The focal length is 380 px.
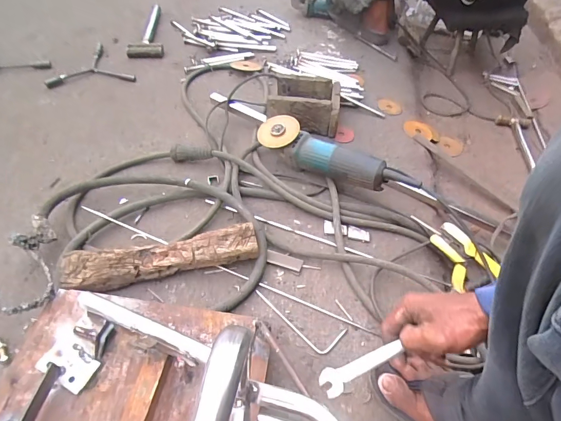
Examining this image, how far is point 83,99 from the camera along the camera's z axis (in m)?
0.932

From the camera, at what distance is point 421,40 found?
1.380 m

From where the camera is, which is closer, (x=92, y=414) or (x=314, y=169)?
(x=92, y=414)

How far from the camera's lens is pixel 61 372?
1.485ft

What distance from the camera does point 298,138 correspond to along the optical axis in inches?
28.87

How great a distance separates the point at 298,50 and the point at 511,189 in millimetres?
676

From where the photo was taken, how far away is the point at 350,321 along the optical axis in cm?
57.0

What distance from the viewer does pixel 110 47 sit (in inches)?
44.51

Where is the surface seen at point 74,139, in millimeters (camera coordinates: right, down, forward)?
(-445, -152, 817)

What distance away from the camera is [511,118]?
1031 millimetres

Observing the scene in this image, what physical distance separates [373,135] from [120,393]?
0.732 metres

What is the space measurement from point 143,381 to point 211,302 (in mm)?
163

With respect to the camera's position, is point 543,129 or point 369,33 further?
point 369,33

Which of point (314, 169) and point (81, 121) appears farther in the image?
point (81, 121)

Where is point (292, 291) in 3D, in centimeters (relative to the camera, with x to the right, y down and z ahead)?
(1.8, 12.8, 59.8)

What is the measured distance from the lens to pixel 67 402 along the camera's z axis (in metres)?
0.436

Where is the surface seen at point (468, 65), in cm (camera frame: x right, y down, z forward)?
(61.0, -47.1, 123.1)

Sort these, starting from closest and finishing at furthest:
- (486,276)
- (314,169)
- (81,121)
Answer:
(486,276), (314,169), (81,121)

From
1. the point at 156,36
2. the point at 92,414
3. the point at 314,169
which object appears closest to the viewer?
the point at 92,414

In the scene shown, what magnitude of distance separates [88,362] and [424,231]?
56.4 centimetres

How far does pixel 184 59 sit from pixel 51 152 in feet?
1.518

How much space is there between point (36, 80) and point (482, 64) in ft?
4.361

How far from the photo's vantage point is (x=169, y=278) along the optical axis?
1.944 ft
